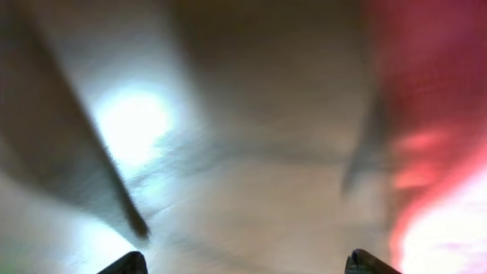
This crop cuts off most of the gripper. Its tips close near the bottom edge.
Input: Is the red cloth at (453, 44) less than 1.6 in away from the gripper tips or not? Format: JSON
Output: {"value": false}
